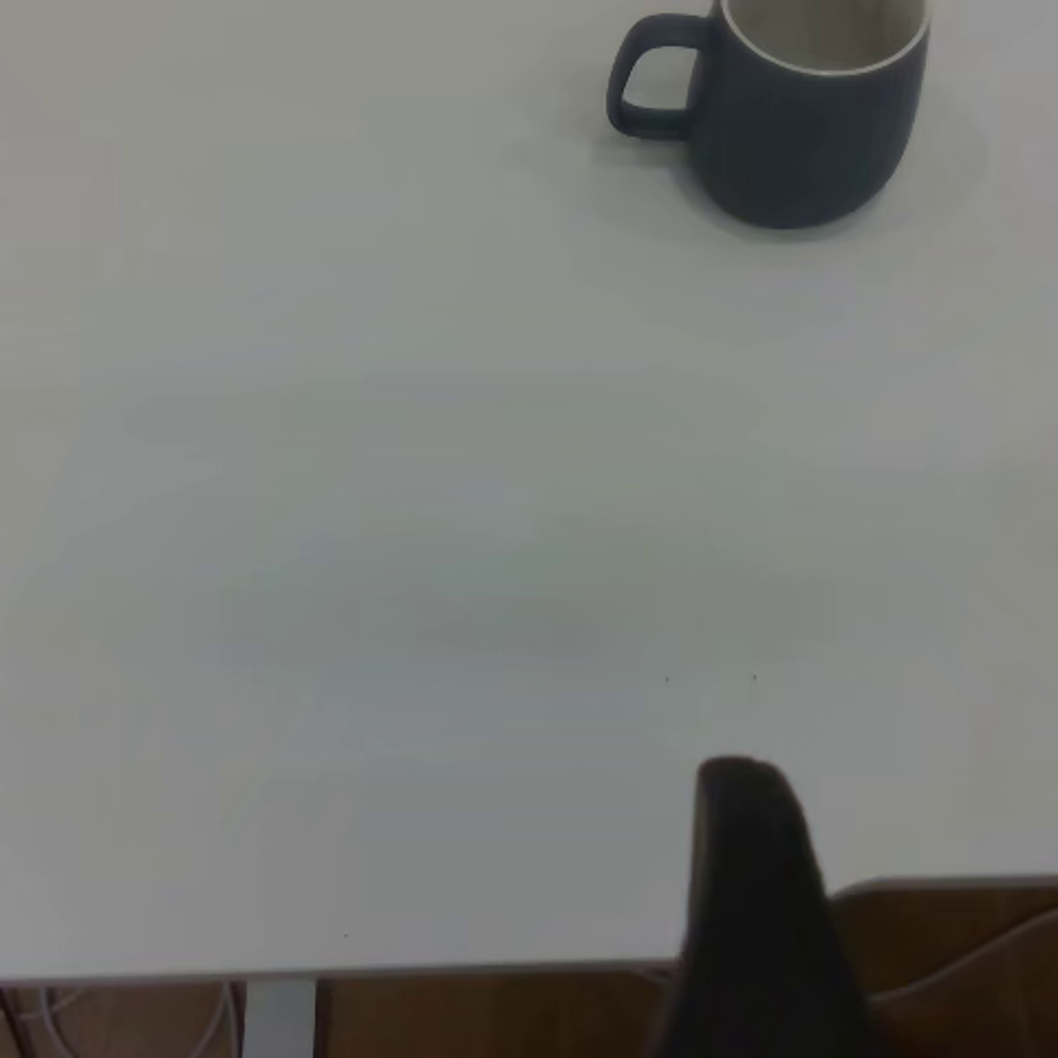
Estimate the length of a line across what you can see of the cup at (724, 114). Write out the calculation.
Actual span ≈ 12.3 cm
Endpoints: (609, 114), (913, 114)
Span in the image = 913 − 609 = 304 px
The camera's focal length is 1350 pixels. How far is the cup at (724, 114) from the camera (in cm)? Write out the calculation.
Distance = focal length × actual span ÷ span in the image = 1350 × 12.3 ÷ 304 = 54.6 cm
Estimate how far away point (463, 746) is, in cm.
47.2
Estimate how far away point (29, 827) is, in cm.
46.4
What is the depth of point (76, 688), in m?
0.485
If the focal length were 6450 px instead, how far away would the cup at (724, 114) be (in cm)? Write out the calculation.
Distance = focal length × actual span ÷ span in the image = 6450 × 12.3 ÷ 304 = 261.0 cm
